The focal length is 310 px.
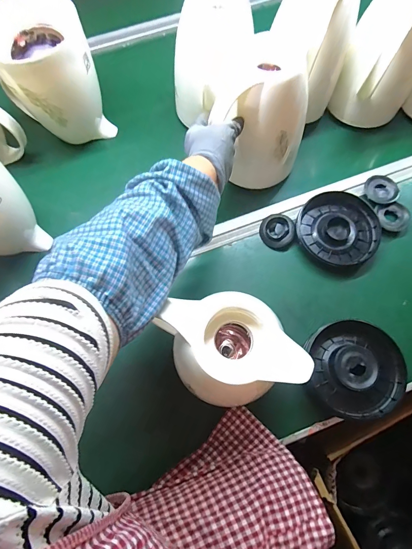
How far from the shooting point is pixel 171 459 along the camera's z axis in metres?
0.47

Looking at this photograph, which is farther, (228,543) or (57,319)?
(228,543)

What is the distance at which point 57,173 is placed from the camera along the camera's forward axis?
596mm

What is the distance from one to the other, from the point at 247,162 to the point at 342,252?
0.23m

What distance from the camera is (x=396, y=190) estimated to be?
57.2 centimetres

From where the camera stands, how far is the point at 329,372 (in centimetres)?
45.4

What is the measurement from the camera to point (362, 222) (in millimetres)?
559

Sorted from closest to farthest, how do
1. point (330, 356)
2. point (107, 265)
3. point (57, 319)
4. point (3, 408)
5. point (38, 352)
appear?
point (3, 408)
point (38, 352)
point (57, 319)
point (107, 265)
point (330, 356)

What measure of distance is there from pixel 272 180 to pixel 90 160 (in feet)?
1.17

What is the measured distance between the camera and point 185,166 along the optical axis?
34.4cm

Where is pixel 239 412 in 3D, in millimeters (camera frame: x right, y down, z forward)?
(51, 211, 458)

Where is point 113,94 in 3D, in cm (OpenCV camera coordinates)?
(-19.5, -37.7, 66.6)

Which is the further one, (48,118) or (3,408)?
(48,118)

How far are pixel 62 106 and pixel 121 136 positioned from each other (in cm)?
14.6

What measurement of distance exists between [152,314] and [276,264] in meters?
0.30

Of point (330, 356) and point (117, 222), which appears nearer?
point (117, 222)

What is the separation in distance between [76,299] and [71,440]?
0.10 meters

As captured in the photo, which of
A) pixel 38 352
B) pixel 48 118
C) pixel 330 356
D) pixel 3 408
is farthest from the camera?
pixel 48 118

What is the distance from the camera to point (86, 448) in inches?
16.36

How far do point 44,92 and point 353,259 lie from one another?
56.3 cm

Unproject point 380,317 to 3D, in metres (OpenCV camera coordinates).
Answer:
(0.289, 0.072, 0.512)

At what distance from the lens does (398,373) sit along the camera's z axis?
44.7 cm

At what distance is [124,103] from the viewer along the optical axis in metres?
0.67
